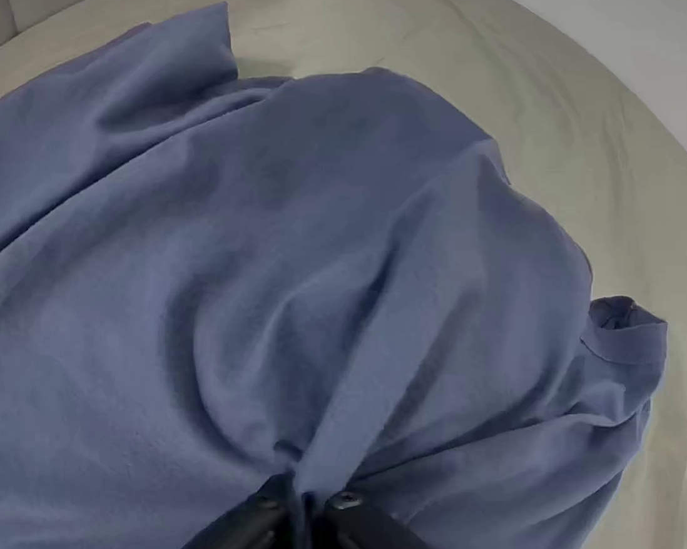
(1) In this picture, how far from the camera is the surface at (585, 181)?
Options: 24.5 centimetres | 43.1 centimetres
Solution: 24.5 centimetres
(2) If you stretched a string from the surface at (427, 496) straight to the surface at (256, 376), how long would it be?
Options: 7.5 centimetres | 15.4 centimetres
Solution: 7.5 centimetres
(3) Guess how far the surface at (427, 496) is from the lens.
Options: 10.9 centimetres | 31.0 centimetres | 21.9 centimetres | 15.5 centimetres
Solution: 10.9 centimetres
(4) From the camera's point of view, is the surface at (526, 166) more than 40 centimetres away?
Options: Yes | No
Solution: No
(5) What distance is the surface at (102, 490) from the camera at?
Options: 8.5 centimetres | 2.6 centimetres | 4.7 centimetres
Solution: 8.5 centimetres
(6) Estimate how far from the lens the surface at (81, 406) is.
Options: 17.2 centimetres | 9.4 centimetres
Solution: 9.4 centimetres
